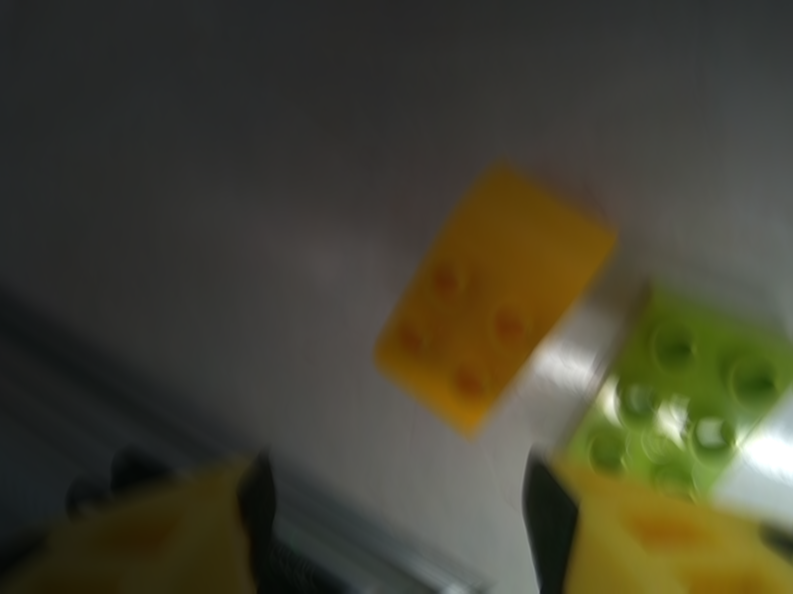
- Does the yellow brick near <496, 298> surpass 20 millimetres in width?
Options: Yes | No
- Yes
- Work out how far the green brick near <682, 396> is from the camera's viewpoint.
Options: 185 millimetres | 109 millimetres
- 109 millimetres
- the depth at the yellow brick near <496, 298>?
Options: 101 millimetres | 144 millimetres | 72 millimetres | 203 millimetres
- 101 millimetres
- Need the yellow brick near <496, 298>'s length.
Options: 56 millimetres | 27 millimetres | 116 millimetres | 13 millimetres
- 56 millimetres
